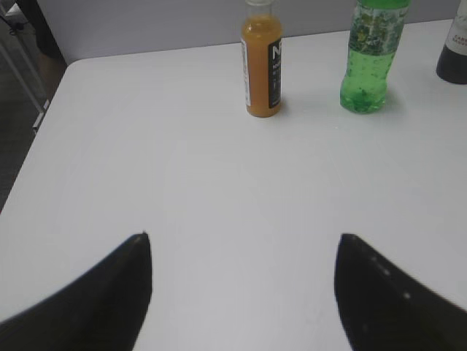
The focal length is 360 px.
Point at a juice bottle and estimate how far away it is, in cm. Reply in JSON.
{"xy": [261, 31], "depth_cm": 40.0}
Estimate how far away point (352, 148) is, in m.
0.43
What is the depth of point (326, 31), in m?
0.63
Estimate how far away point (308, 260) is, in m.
0.34
